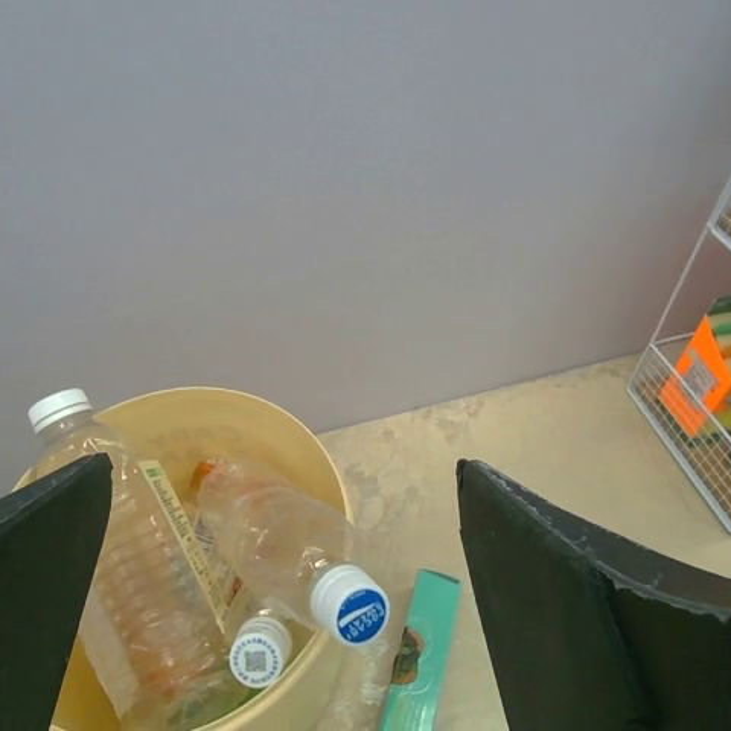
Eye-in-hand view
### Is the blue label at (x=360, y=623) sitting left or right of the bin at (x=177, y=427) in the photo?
right

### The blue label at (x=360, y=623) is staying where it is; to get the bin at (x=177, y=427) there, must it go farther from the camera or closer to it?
closer

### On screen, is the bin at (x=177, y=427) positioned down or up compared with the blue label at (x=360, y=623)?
up

